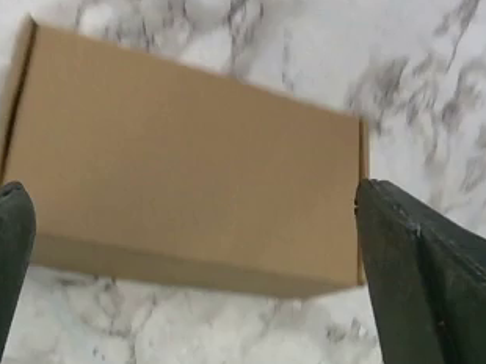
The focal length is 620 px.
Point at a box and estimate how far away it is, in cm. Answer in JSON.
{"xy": [171, 173], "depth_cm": 27.2}
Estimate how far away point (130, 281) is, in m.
0.302
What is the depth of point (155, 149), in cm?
27.2
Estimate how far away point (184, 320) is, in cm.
30.7
